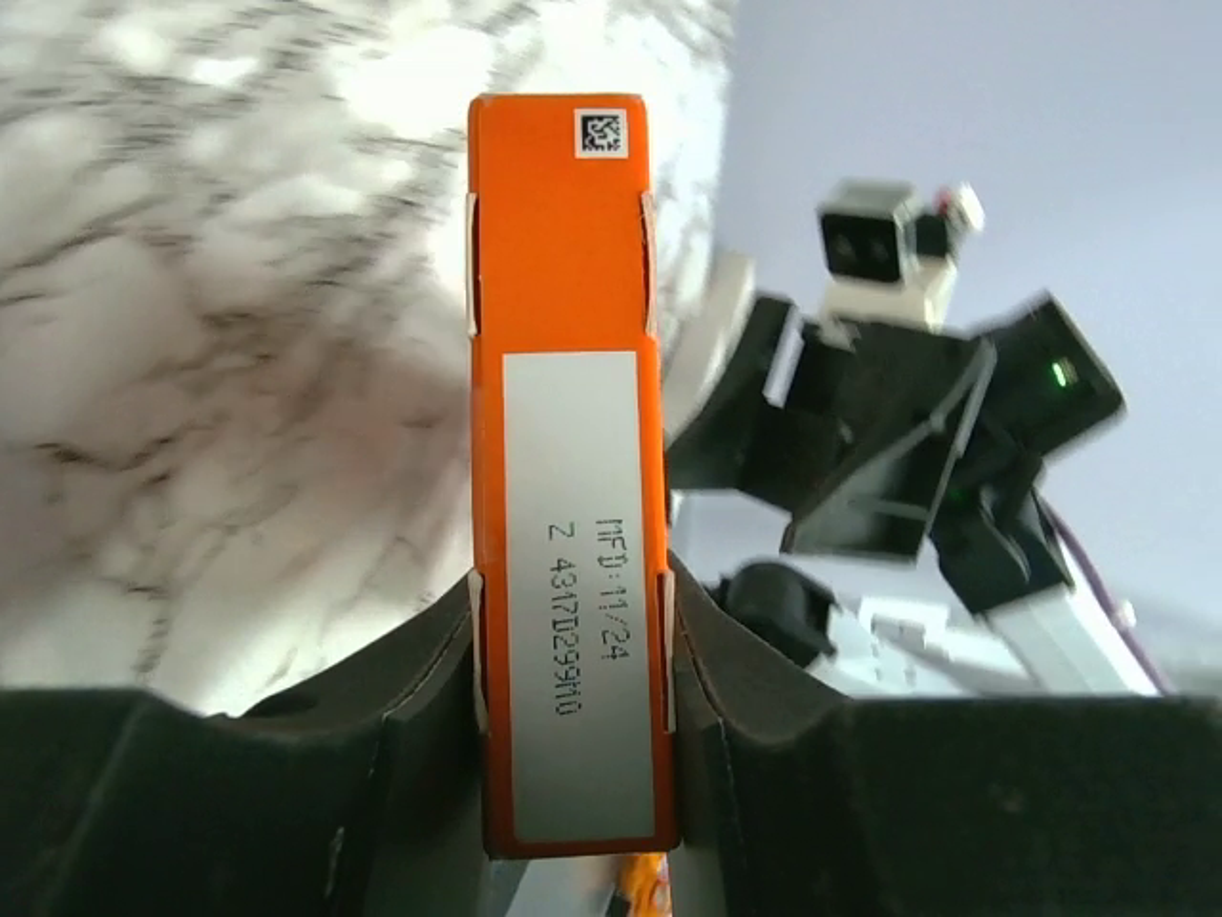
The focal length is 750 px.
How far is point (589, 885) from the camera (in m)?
0.699
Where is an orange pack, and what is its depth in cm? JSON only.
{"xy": [569, 577], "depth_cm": 10.1}
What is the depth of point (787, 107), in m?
0.616
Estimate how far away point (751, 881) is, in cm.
5.8
